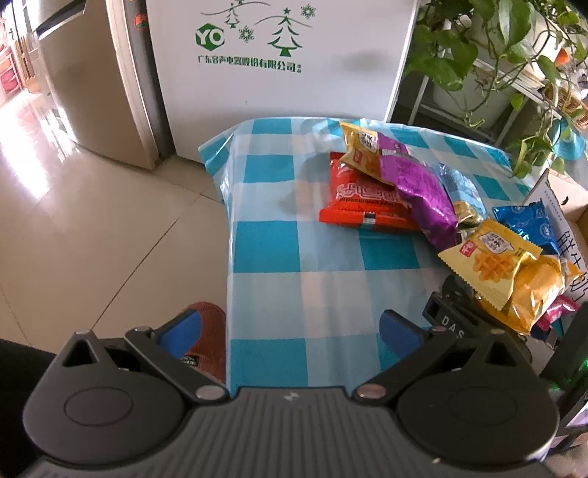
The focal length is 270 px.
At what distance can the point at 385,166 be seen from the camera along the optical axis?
20.0 centimetres

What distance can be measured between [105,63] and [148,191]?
0.374 m

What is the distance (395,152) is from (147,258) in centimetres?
54.6

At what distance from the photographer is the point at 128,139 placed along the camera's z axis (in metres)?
0.618

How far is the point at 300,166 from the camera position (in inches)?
12.06

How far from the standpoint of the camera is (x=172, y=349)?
101mm

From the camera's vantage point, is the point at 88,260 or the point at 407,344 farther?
the point at 88,260

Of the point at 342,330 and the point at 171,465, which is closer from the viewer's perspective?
the point at 171,465

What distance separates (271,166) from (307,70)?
21.2 centimetres

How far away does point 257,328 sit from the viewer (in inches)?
7.82

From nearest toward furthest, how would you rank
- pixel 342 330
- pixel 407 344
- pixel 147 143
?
pixel 407 344 → pixel 342 330 → pixel 147 143

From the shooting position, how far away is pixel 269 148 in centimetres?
33.0

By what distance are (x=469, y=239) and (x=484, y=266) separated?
0.030m

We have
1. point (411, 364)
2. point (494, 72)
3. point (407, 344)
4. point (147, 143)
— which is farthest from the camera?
point (147, 143)

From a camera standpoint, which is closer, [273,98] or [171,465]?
[171,465]

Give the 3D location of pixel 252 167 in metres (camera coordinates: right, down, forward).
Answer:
(-0.044, -0.092, 0.304)

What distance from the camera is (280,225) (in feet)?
0.828

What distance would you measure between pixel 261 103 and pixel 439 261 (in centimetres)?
41.6

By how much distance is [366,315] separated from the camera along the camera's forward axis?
20.7 centimetres

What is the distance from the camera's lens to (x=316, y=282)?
0.221 m

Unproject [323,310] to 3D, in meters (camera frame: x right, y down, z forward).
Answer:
(0.025, 0.049, 0.208)

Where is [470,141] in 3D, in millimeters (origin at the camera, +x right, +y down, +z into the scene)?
(346, -204, 418)

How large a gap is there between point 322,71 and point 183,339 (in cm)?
42.3
